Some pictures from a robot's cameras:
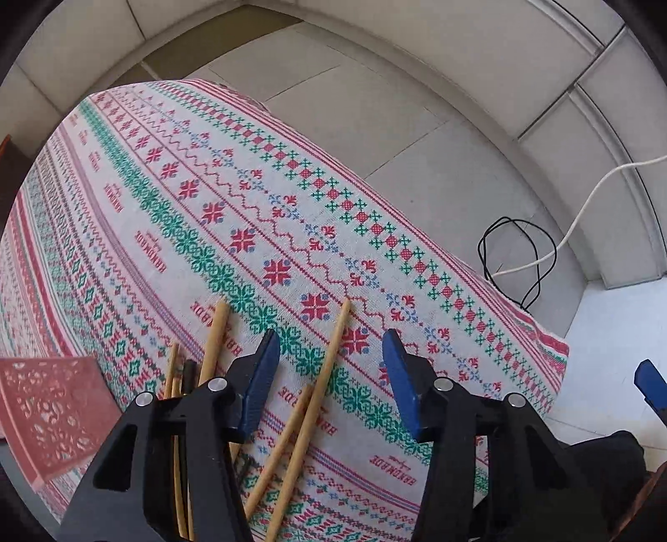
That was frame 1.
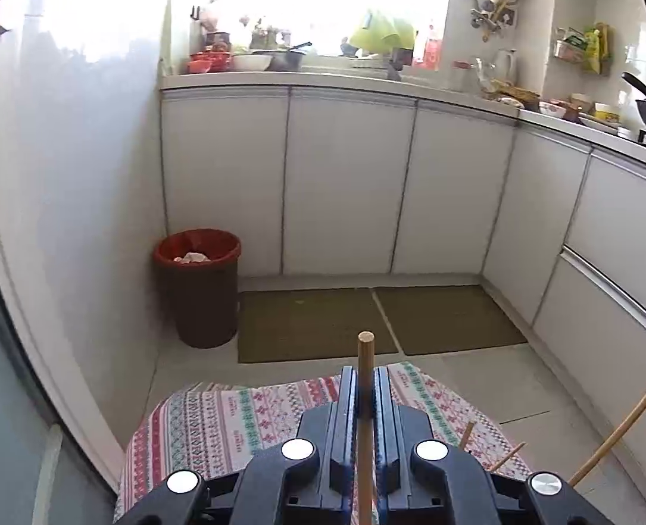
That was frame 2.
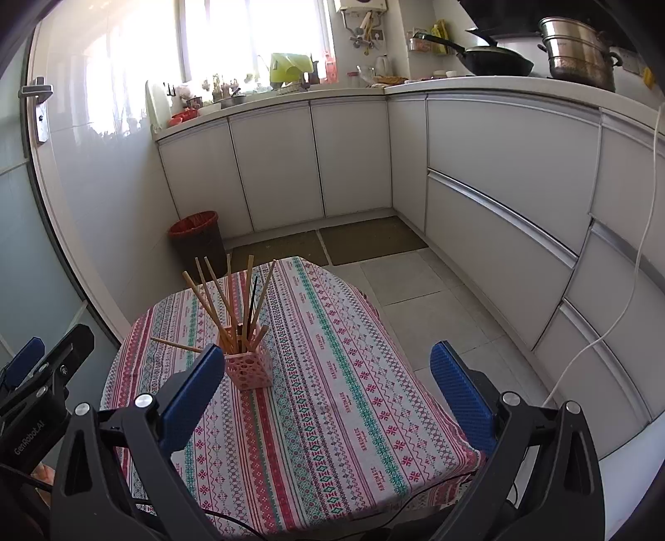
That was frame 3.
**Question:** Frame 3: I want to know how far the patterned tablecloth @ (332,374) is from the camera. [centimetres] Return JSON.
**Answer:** {"value_cm": 43.5}

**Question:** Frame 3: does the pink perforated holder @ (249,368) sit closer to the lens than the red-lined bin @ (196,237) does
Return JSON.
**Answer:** {"value": true}

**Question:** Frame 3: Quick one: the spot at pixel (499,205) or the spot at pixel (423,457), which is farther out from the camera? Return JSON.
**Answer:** {"value": "spot at pixel (499,205)"}

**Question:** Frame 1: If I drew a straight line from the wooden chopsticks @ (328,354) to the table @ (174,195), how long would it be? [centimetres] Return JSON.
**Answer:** {"value_cm": 14.9}

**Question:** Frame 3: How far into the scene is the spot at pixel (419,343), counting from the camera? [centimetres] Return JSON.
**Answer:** {"value_cm": 77.2}

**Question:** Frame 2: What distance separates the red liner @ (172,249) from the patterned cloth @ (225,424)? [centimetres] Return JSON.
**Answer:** {"value_cm": 68.7}

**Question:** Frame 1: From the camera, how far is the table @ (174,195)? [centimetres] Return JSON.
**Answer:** {"value_cm": 15.1}

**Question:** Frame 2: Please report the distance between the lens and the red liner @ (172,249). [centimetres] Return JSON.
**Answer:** {"value_cm": 107.6}

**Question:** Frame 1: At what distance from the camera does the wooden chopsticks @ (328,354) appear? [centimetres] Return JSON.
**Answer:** {"value_cm": 13.8}

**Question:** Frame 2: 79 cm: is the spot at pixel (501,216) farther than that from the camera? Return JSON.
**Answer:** {"value": true}

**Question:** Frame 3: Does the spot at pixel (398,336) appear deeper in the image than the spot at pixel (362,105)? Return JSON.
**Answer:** {"value": false}

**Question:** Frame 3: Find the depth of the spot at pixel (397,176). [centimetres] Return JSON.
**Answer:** {"value_cm": 127.2}

